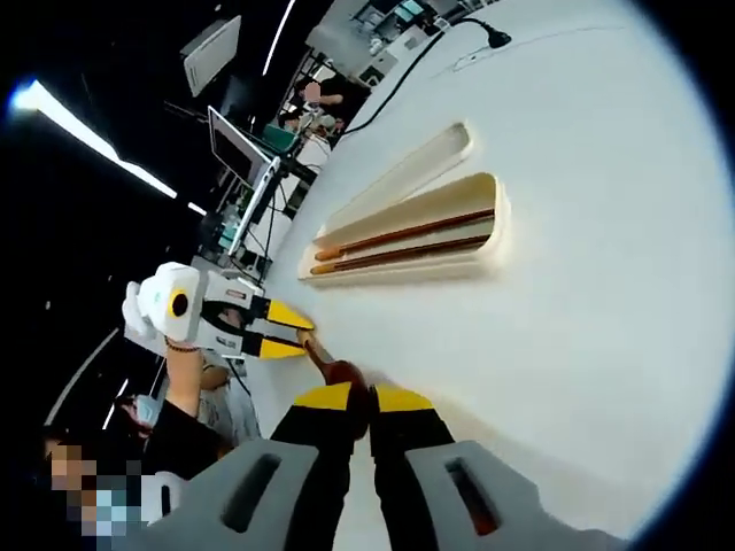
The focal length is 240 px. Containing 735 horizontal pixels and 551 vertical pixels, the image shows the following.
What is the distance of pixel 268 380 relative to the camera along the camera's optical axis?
28.8 centimetres

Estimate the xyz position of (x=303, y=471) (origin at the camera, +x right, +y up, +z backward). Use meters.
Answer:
(-0.015, -0.049, -0.044)

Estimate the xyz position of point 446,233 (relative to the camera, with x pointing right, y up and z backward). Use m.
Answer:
(0.051, 0.025, -0.144)

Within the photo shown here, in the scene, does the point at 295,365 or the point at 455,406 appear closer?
the point at 455,406

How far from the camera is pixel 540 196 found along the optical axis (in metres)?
0.098

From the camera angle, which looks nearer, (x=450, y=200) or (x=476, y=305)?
(x=476, y=305)

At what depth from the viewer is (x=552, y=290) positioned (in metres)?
0.079

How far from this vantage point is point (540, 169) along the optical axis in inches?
3.98

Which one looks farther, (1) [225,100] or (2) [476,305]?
(1) [225,100]

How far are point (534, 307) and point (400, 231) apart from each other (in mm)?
114

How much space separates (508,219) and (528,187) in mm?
24

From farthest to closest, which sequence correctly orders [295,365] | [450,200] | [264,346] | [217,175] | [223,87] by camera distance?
1. [217,175]
2. [223,87]
3. [295,365]
4. [264,346]
5. [450,200]

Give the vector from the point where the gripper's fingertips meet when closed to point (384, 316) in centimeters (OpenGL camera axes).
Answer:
(0.2, 2.7, -3.5)

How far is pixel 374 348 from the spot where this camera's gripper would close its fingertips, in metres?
0.029

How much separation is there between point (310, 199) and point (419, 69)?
406 mm

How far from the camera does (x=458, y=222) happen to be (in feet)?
0.447

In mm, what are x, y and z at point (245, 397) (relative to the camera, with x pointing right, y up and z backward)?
(-419, -435, -702)

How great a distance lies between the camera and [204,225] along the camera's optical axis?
338.7 cm

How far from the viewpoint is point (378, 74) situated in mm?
2351

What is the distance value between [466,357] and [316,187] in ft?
1.740

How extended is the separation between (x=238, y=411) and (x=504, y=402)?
90.3 cm

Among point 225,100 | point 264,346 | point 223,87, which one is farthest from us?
point 223,87

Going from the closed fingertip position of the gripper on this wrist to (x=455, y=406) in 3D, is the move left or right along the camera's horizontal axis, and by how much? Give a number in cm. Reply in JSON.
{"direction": "right", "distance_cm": 3.0}

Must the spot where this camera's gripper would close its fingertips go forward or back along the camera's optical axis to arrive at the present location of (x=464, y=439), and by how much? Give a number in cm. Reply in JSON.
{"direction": "back", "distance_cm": 4.7}

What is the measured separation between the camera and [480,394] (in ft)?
0.286

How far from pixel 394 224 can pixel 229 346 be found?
0.202 metres

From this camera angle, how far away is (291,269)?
0.405 metres
